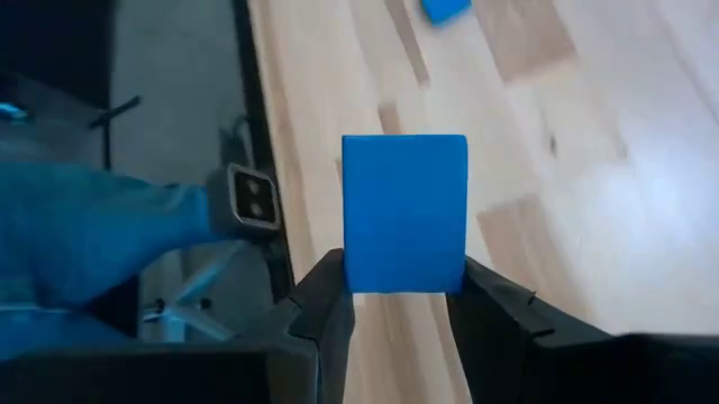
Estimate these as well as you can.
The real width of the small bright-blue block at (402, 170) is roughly 29 mm.
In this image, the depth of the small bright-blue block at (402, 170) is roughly 86 mm.
